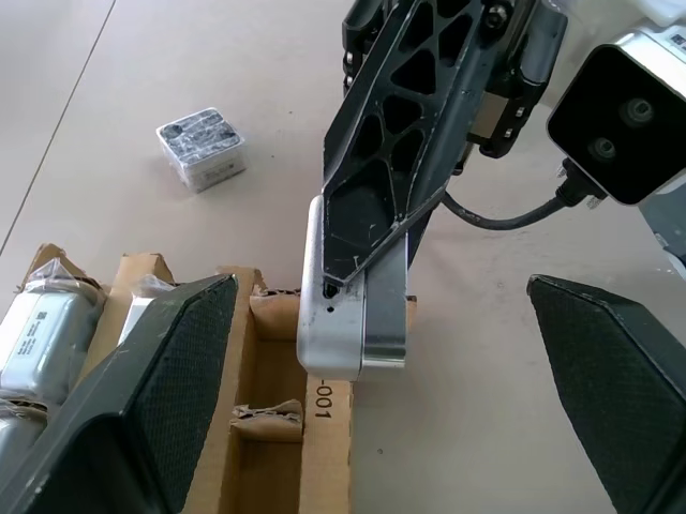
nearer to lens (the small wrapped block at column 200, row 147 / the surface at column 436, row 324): surface at column 436, row 324
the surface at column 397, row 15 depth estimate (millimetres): 103
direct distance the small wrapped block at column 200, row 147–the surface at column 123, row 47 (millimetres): 152
